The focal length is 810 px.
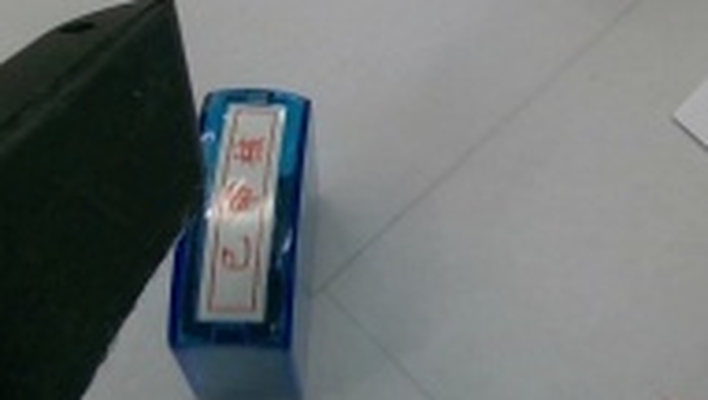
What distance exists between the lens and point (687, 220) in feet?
0.66

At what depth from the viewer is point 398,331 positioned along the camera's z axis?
0.622 feet

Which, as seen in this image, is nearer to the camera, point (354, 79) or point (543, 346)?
point (543, 346)

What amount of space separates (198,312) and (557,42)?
0.433 feet

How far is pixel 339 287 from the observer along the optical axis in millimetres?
194

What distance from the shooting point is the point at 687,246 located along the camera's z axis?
0.652 ft

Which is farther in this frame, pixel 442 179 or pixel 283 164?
pixel 442 179

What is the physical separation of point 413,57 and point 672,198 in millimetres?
80

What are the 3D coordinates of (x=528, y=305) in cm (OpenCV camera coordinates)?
(4.2, 2.5, 19.2)

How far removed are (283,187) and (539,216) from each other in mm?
84

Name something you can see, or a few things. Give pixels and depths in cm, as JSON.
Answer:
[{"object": "blue self-inking stamp", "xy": [242, 238], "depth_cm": 13.8}]

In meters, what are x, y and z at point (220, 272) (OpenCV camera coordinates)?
(-0.020, 0.011, 0.137)

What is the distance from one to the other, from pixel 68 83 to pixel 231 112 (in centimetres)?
7.2

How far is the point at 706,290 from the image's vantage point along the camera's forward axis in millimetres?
194

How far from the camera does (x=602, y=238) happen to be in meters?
0.20

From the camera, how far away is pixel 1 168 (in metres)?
0.07

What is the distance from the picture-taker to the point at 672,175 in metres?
0.21
